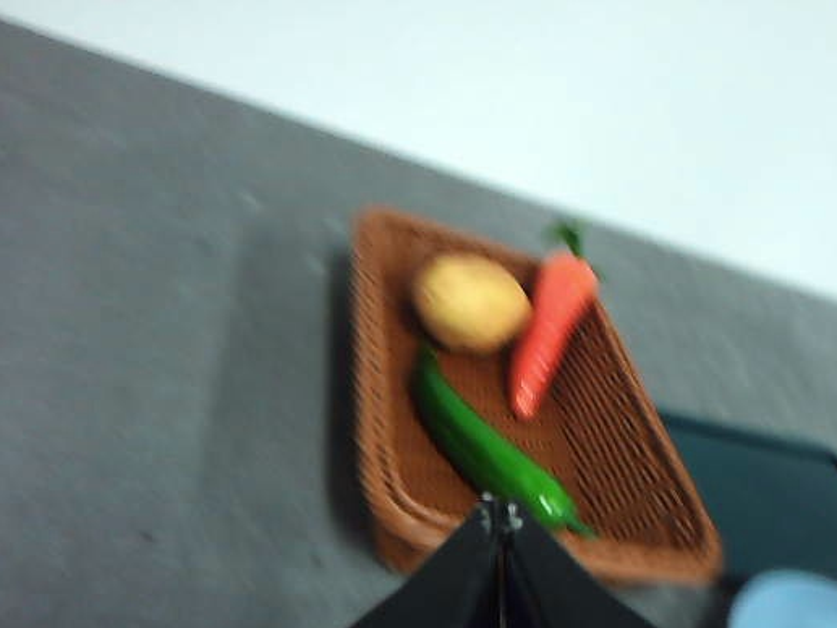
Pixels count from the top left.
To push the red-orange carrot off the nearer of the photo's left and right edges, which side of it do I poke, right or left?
left
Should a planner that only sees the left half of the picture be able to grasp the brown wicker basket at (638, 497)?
no
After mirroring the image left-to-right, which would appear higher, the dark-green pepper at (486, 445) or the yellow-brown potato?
the yellow-brown potato
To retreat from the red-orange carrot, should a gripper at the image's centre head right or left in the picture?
left
